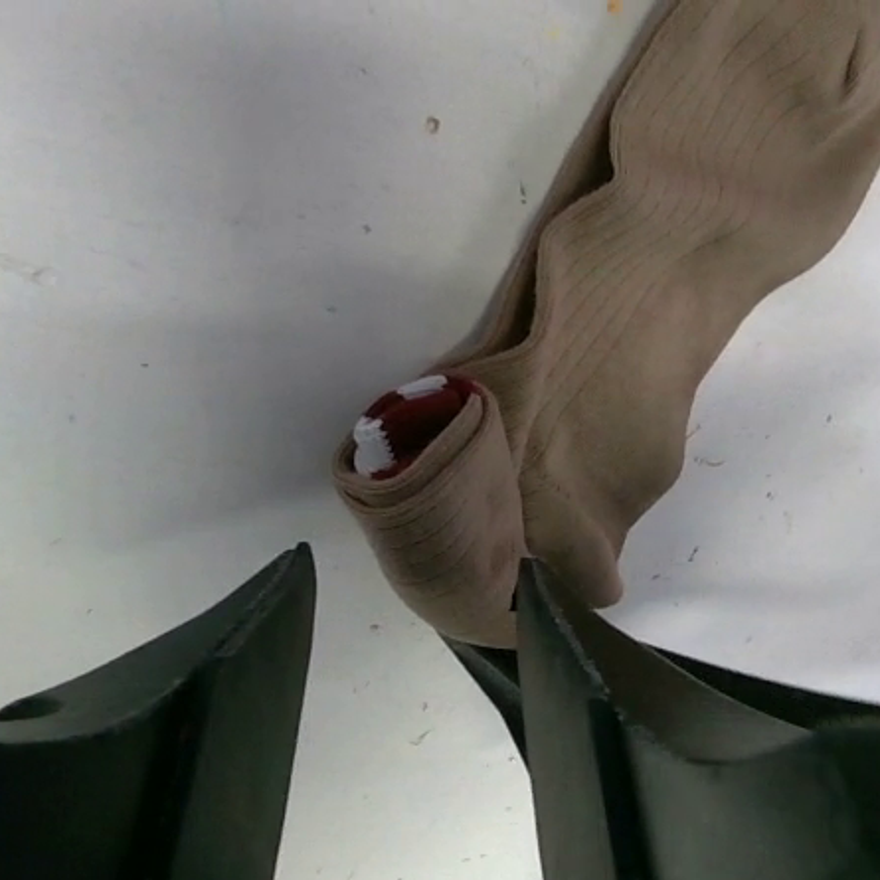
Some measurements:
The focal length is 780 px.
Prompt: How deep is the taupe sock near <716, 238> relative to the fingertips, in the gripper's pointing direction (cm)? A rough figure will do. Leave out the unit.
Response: 8

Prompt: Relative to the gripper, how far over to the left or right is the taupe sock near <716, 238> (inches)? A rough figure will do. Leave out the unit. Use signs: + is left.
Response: -3

